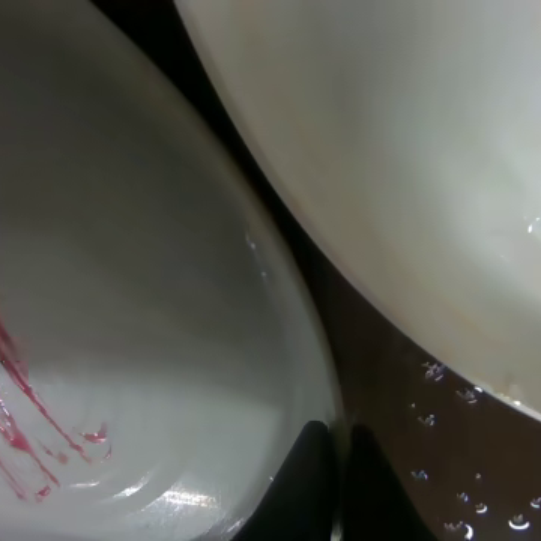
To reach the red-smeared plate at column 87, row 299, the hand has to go left.
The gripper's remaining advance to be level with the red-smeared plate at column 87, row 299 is two centimetres.
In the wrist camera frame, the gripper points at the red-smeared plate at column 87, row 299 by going up.
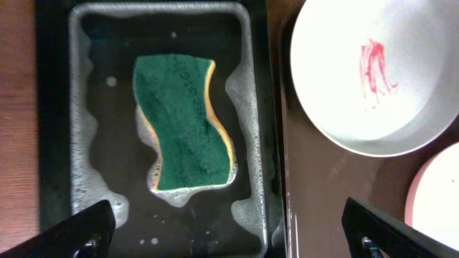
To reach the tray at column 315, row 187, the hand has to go right.
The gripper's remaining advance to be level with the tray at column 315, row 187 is eleven centimetres.
